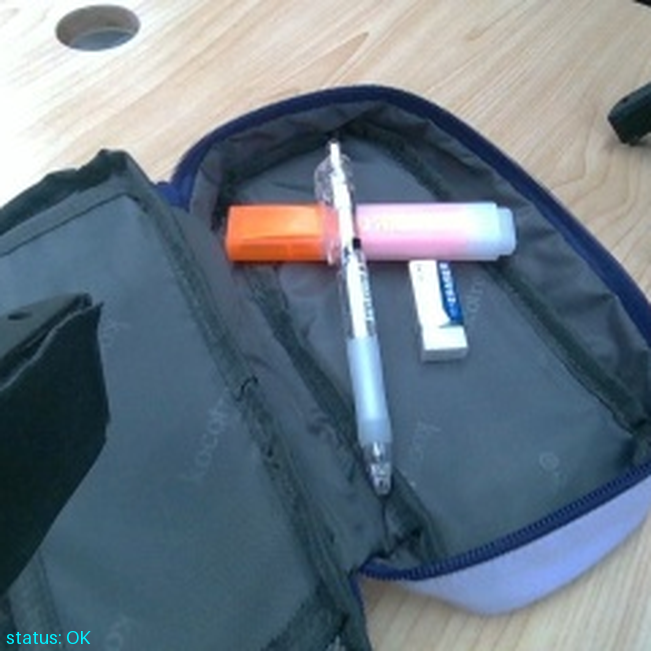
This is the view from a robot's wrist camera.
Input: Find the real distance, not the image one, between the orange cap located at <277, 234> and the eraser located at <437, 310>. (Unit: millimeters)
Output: ~72 millimetres
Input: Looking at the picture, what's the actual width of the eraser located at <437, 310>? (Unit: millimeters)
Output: ~17 millimetres
